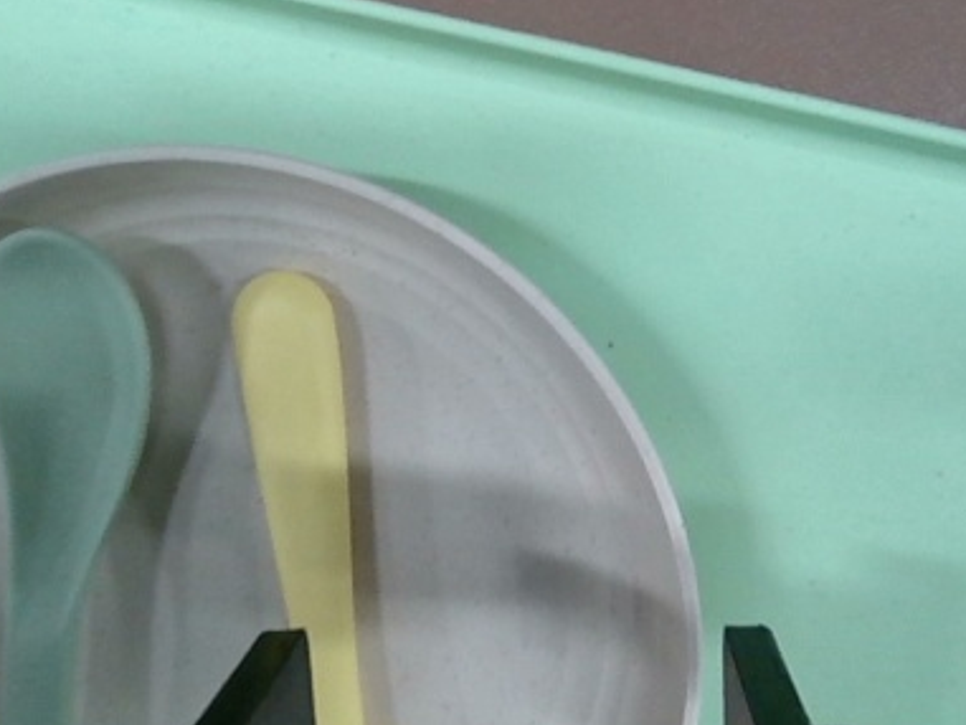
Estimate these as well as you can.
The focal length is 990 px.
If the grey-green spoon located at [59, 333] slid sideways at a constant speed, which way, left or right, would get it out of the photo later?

right

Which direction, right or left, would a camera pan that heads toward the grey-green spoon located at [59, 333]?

left

